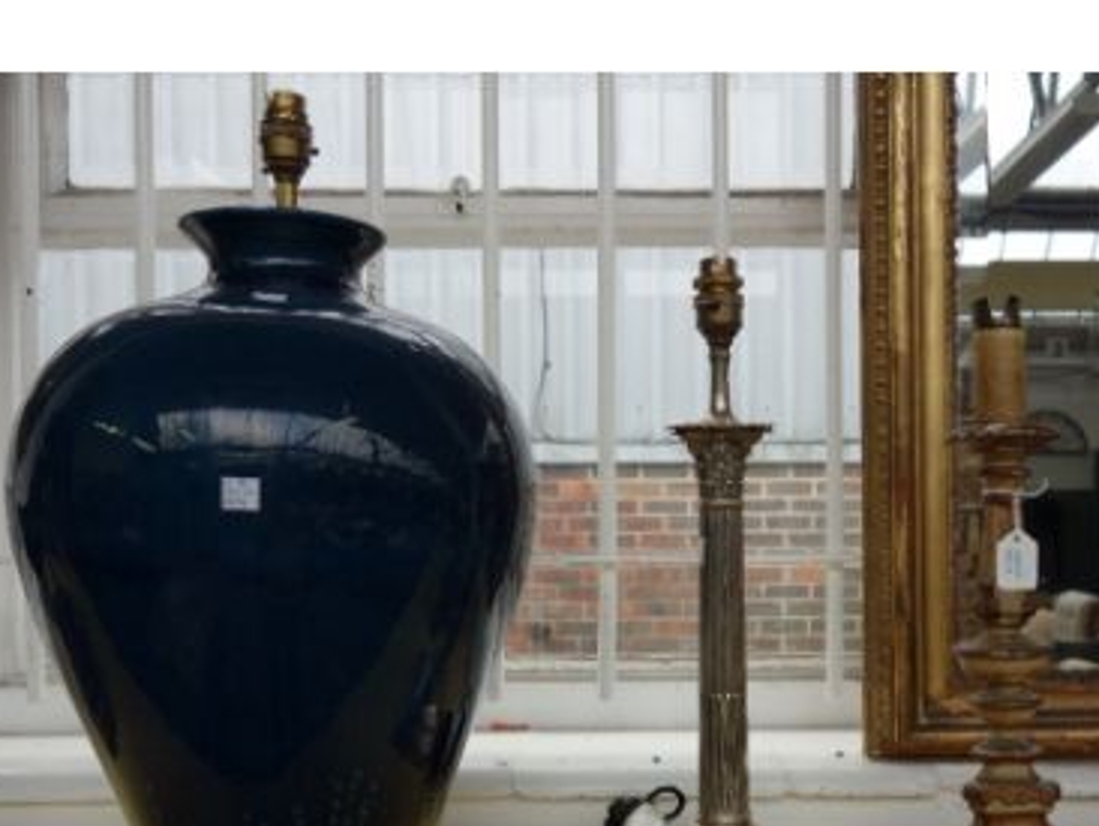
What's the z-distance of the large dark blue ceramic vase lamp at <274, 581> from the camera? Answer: 1.14 m
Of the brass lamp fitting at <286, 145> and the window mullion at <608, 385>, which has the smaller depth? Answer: The brass lamp fitting
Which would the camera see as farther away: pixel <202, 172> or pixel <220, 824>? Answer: Pixel <202, 172>
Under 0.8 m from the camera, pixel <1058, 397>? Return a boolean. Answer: False
